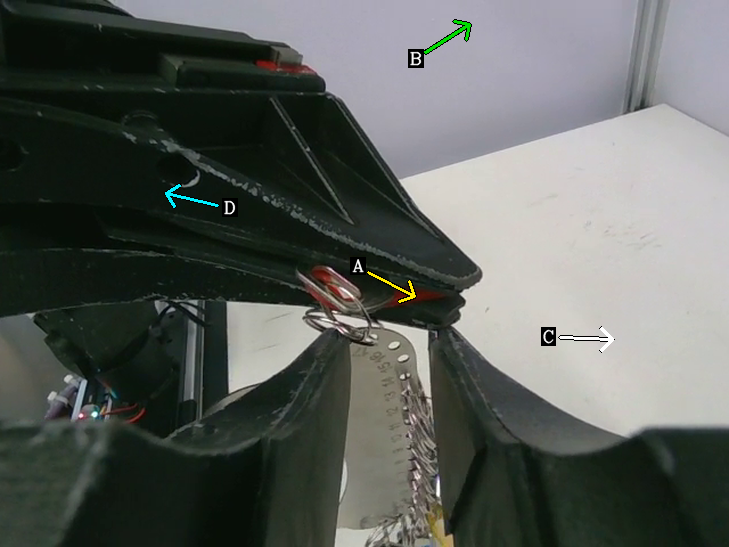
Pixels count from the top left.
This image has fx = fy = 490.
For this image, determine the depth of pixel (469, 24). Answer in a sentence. Its depth is about 65.6 centimetres.
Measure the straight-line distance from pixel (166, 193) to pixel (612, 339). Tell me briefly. 43.9 centimetres
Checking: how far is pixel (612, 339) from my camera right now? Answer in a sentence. It's about 45.0 centimetres away.
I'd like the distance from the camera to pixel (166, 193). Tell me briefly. Somewhere near 12.0 centimetres.
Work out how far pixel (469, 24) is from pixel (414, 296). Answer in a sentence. That's roughly 63.0 centimetres.
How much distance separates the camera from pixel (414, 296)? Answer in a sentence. Its depth is about 14.2 centimetres.
